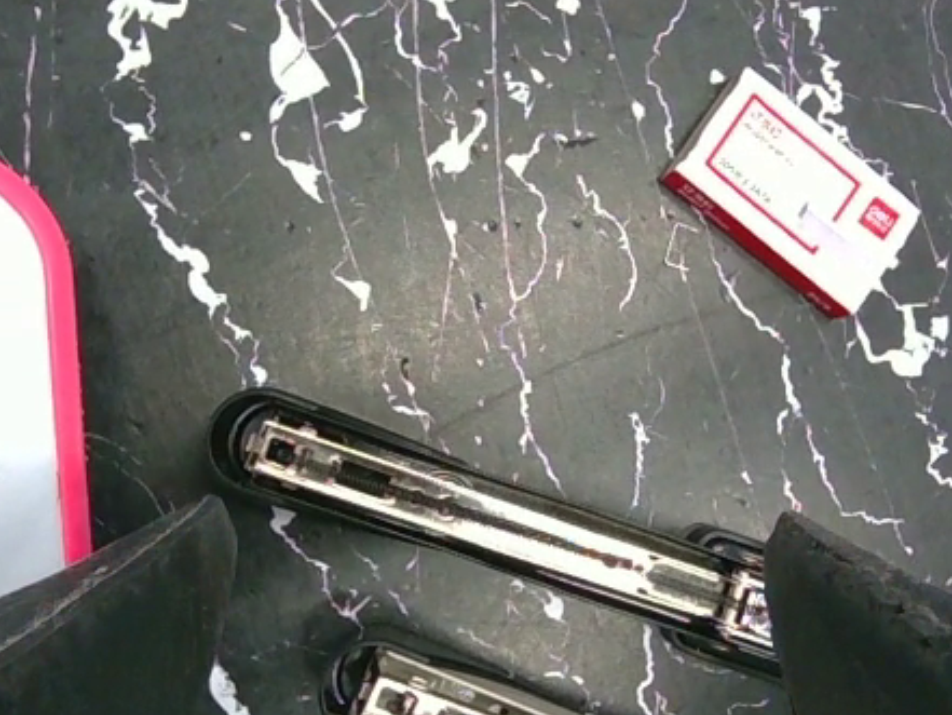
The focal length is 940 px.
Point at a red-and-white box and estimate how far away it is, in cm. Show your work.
Location: (767, 173)
Edges: (701, 121), (887, 269)
Size in pixels = √((887 - 701)² + (269 - 121)²) = 238 px
Physical size ≈ 7.0 cm
Depth = focal length · physical size / size in pixels = 940 · 7.0 / 238 = 27.6 cm
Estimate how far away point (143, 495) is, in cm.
24.8
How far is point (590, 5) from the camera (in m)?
0.268
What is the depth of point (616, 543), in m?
0.244
